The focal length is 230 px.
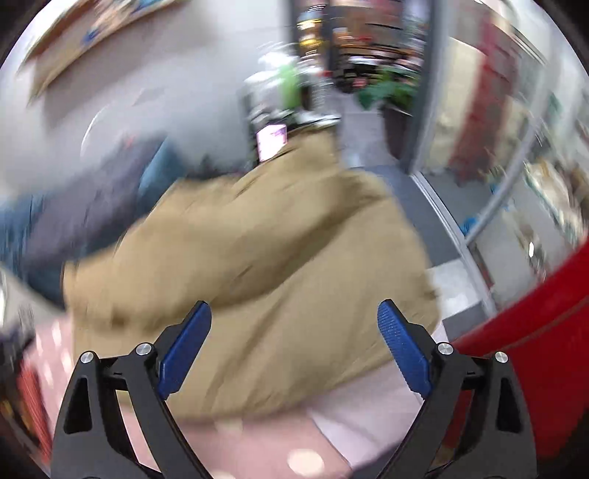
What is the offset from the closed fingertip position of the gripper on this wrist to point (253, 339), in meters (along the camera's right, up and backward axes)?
(-0.035, -0.047, -0.046)

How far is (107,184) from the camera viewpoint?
0.726 metres

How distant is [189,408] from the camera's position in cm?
15.8

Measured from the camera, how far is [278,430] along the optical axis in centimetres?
35.4

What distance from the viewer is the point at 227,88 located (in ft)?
3.179

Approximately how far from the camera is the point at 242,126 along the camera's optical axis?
3.845 feet

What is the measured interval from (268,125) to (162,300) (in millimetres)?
623

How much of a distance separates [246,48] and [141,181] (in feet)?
2.632

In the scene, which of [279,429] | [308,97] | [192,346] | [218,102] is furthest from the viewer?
[218,102]

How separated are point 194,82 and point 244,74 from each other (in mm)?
266

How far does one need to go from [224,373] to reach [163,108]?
134.2 cm

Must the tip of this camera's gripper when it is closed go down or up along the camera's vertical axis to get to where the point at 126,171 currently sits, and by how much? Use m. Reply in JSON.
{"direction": "up", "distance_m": 0.335}

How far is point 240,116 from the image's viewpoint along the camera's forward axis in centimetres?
112.0

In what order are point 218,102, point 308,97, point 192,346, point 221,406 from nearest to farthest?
point 192,346 < point 221,406 < point 308,97 < point 218,102

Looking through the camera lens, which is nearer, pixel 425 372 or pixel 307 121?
pixel 425 372

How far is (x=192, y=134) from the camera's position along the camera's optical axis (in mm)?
1147

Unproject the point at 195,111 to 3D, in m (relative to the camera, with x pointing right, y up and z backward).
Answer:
(-0.546, 0.712, -1.034)

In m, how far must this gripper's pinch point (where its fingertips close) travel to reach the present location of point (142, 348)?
0.087

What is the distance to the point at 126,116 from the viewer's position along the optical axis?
0.922m

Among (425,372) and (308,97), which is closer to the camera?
(425,372)

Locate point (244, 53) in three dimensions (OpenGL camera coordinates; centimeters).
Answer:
(-24.3, 91.7, -82.5)

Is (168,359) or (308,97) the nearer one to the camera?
(168,359)

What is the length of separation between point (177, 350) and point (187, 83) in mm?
1294

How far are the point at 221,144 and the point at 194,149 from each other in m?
0.178

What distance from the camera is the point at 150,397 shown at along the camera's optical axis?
0.044m

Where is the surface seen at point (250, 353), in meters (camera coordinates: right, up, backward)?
(-0.037, -0.096, -0.173)

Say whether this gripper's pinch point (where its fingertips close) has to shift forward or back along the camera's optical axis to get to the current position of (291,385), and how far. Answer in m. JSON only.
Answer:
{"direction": "forward", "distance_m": 0.034}
